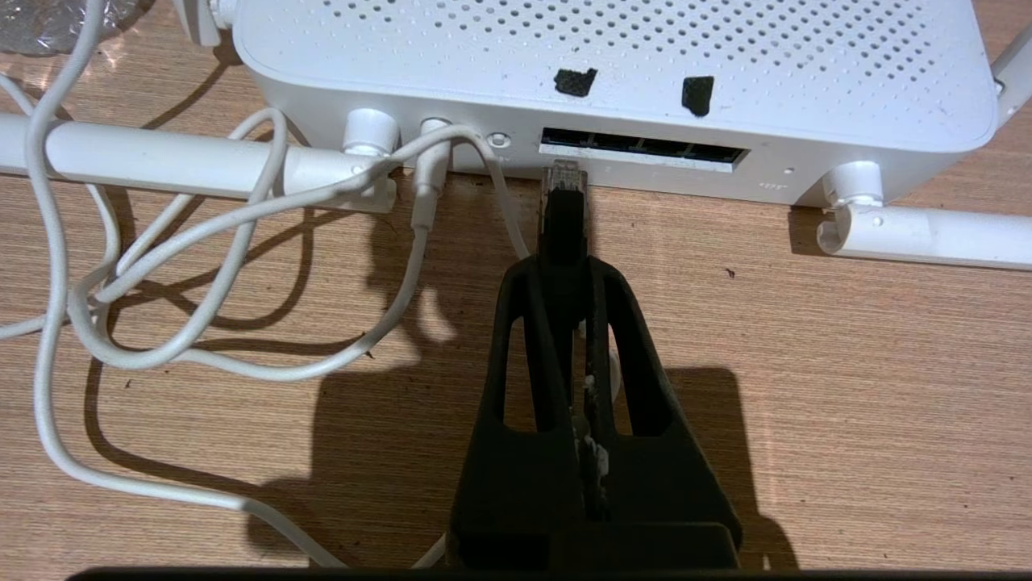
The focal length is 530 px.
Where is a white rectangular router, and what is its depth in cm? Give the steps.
Position in the image: (739, 94)
Edge pixels: (269, 102), (996, 102)
Apparent span = 996 − 269 = 727 px
Physical span ≈ 19.0 cm
Distance from the camera = focal length × physical span / apparent span = 530 × 19.0 / 727 = 13.9 cm
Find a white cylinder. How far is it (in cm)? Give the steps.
Position in the image: (915, 235)
Edge pixels: (923, 261), (927, 209)
Apparent span = √((927 − 923)² + (261 − 209)²) = 52 px
Physical span ≈ 1.4 cm
Distance from the camera = focal length × physical span / apparent span = 530 × 1.4 / 52 = 14.3 cm
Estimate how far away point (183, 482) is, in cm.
12.6
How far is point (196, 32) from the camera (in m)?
0.147
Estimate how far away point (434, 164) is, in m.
0.130
